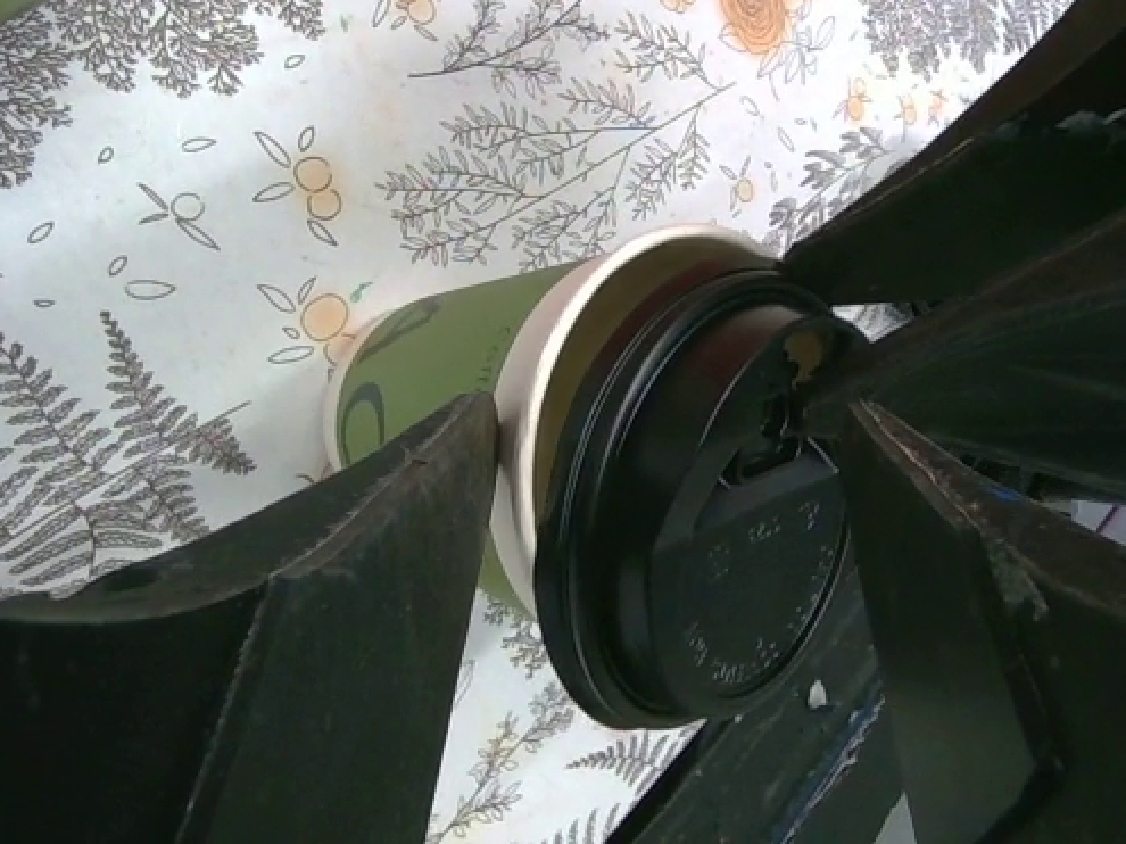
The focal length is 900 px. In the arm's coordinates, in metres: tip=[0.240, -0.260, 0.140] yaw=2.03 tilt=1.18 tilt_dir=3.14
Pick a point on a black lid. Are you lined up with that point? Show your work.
Black lid: pixel (692, 524)
Spot straight below the gripper: (670, 418)
Gap right in the picture ≈ -0.003 m
Gap up in the picture ≈ -0.017 m
Picture right, in the arm's axes = (cos(yaw), sin(yaw)) = (cos(2.03), sin(2.03)) = (-0.443, 0.896)
Picture up, in the arm's axes = (-sin(yaw), cos(yaw)) = (-0.896, -0.443)
Move = gap right × picture right + gap up × picture up = -0.003 × (-0.443, 0.896) + (-0.017) × (-0.896, -0.443) = (0.017, 0.005) m
New position = tip + move = (0.240, -0.260) + (0.017, 0.005) = (0.257, -0.255) m
Distance to move = √(0.017² + 0.005²) = 0.018 m
Lined up (within 0.02 m)? 0.018 < 0.02, so yes
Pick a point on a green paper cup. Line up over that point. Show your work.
Green paper cup: pixel (522, 337)
Spot straight below the gripper: (670, 418)
Gap right in the picture ≈ -0.019 m
Gap up in the picture ≈ 0.014 m
Picture right, in the arm's axes = (cos(yaw), sin(yaw)) = (cos(2.03), sin(2.03)) = (-0.443, 0.896)
Picture up, in the arm's axes = (-sin(yaw), cos(yaw)) = (-0.896, -0.443)
Move = gap right × picture right + gap up × picture up = -0.019 × (-0.443, 0.896) + 0.014 × (-0.896, -0.443) = (-0.004, -0.023) m
New position = tip + move = (0.240, -0.260) + (-0.004, -0.023) = (0.236, -0.283) m
Distance to move = √((-0.004)² + (-0.023)²) = 0.023 m
Lined up before moving (within 0.02 m)? 0.023 ≥ 0.02, so no
